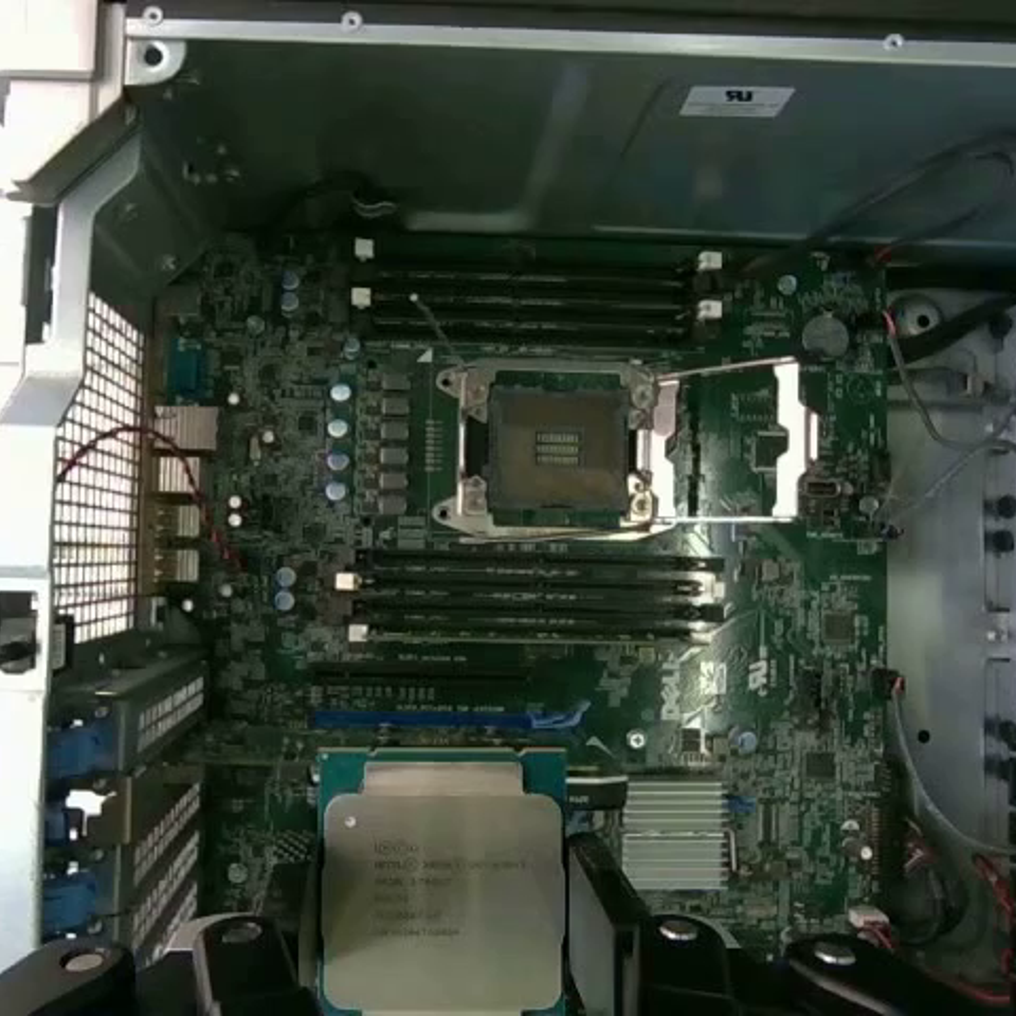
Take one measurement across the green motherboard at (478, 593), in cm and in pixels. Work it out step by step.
True size ≈ 30.1 cm
Endpoints: (165, 590), (883, 597)
Size in pixels = sqrt((883 - 165)^2 + (597 - 590)^2) = 718 px
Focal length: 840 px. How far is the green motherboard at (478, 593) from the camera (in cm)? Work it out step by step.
Distance = focal length * true size / size in pixels = 840 * 30.1 / 718 = 35.2 cm
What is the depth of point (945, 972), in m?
0.35
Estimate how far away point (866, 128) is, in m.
0.26
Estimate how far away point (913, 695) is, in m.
0.37
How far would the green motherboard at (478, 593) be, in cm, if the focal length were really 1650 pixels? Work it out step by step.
Distance = focal length * true size / size in pixels = 1650 * 30.1 / 718 = 69.2 cm
